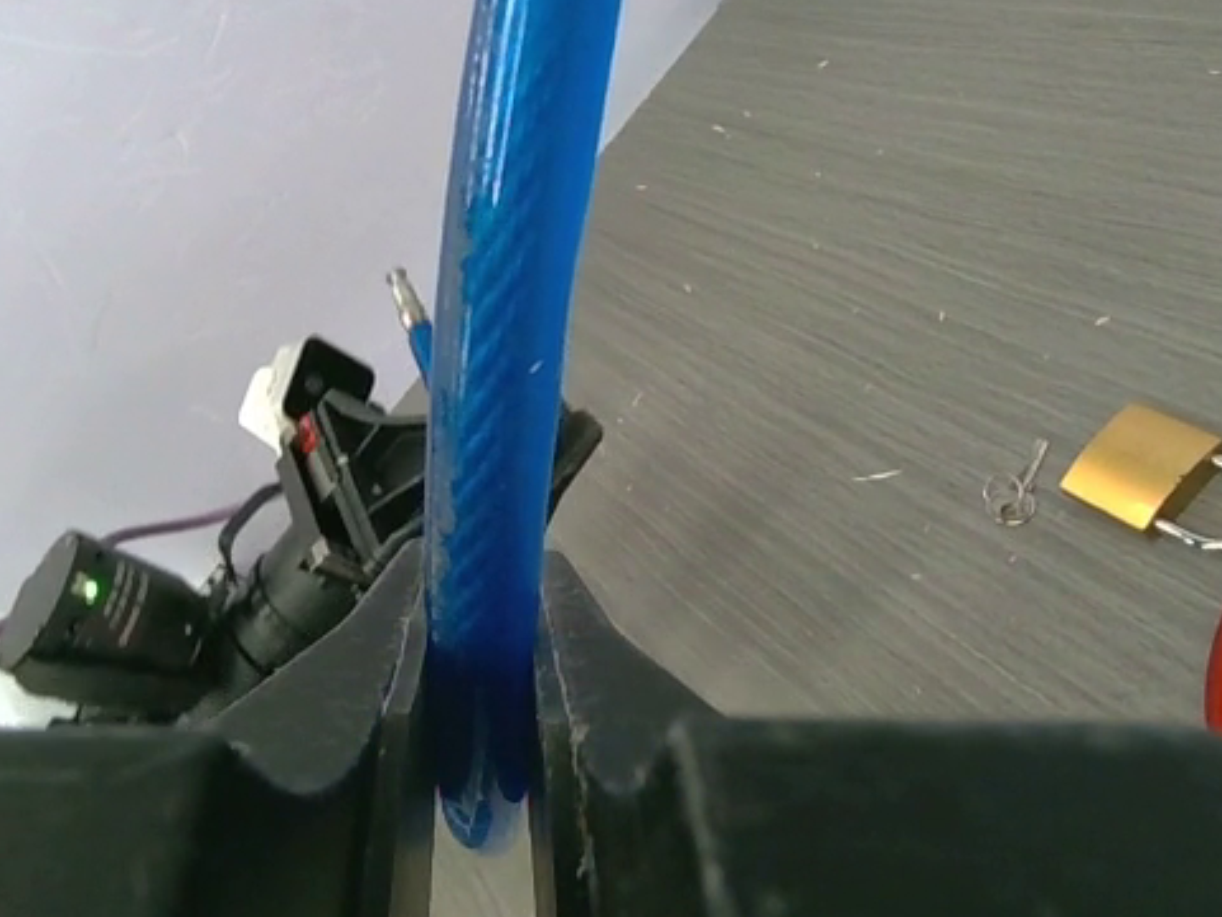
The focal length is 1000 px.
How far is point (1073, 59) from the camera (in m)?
0.546
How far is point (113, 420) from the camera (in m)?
0.833
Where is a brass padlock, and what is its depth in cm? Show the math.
Pixel: (1149, 463)
Endpoints: (1155, 530), (1204, 432)
Span in the image = √((1204 - 1155)² + (530 - 432)²) = 110 px
True span ≈ 4.3 cm
Distance from the camera = focal length × true span / span in the image = 1000 × 4.3 / 110 = 39.1 cm
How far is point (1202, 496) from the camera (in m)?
0.392
